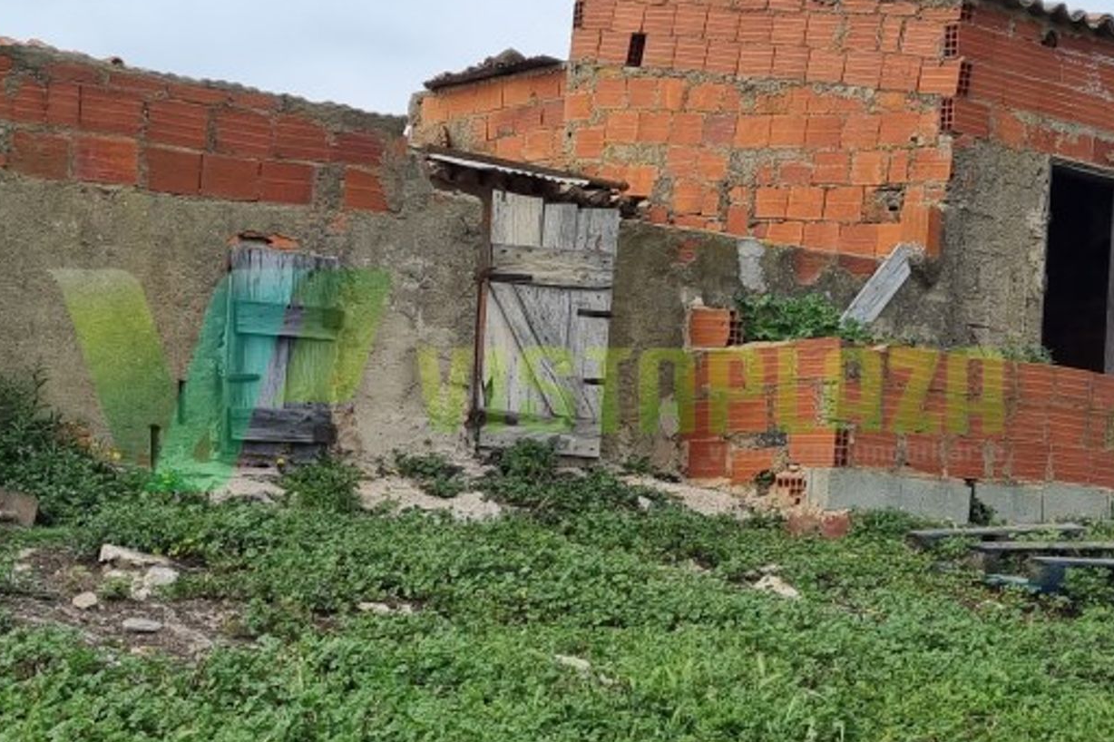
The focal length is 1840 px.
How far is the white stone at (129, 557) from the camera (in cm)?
821.9
